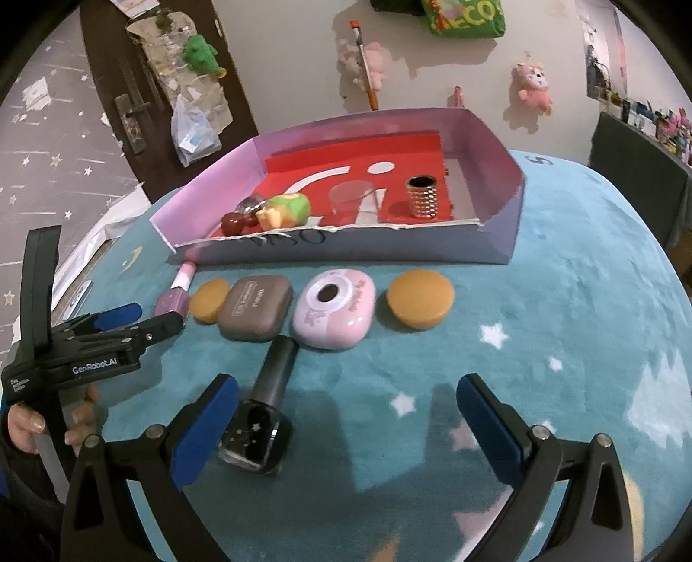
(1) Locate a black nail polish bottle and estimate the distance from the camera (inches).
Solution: (264, 410), 4 inches
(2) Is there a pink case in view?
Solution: Yes
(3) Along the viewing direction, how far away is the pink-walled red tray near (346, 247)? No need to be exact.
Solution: 7 inches
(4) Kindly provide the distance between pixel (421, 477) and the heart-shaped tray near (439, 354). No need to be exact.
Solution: No heart-shaped tray in view
